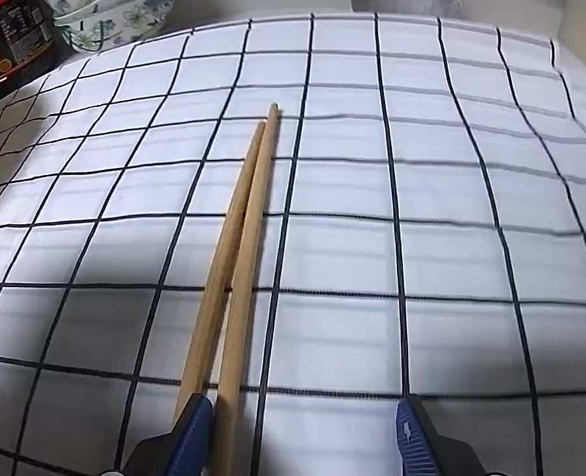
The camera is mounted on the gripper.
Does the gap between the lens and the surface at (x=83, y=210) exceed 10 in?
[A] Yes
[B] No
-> B
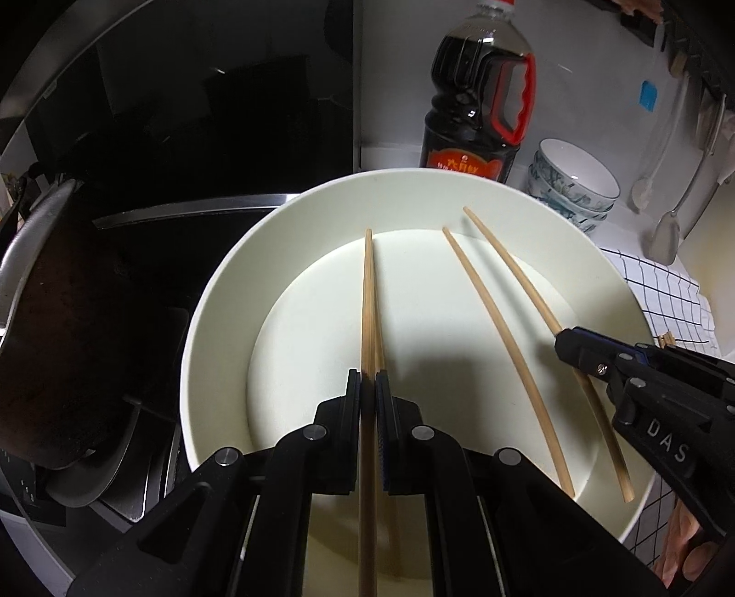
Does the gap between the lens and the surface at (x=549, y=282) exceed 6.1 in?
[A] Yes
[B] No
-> A
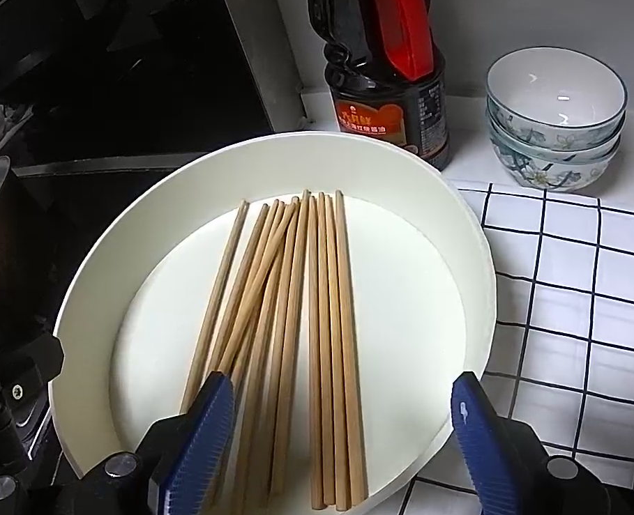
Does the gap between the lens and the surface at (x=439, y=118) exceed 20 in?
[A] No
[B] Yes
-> A
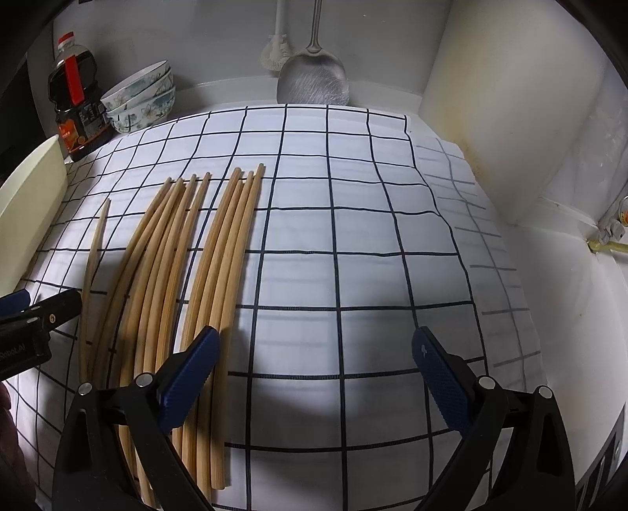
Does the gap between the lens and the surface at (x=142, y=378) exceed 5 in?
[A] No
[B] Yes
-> A
